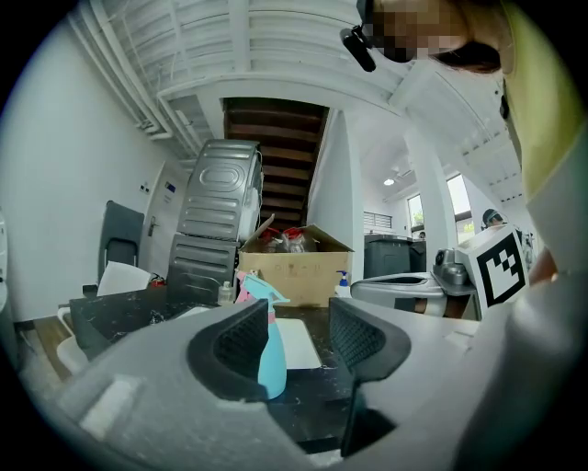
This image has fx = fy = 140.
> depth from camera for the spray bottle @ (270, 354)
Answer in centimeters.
It's roughly 16.3 cm from the lens.
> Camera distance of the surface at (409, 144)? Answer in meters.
Maybe 1.219 m.
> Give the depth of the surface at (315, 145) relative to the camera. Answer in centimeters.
It's about 164.9 cm away.
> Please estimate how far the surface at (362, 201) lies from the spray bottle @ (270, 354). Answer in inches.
That's roughly 42.8 in.
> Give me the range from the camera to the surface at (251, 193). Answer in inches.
About 41.4 in from the camera.
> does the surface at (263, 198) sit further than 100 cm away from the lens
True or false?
true
